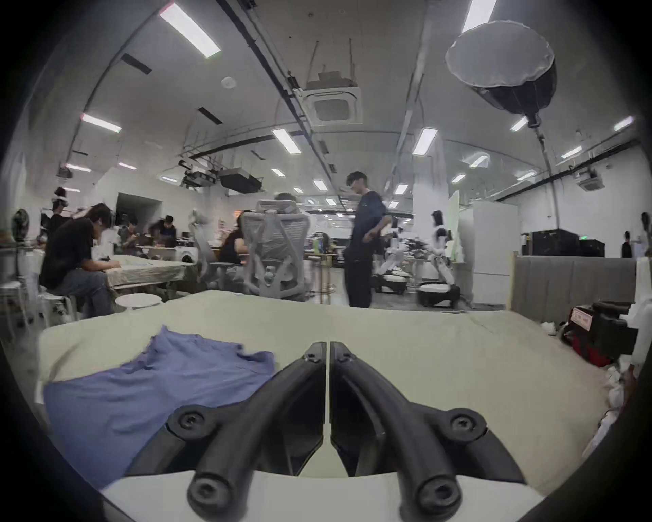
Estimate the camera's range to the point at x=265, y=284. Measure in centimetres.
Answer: 123.2 cm
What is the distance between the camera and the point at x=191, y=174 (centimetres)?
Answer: 550.6 cm
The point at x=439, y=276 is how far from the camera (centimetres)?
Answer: 295.2 cm
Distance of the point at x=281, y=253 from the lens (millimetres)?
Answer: 1308 mm
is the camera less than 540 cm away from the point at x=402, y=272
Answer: yes
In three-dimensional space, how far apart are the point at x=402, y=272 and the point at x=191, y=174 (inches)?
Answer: 300.4 in
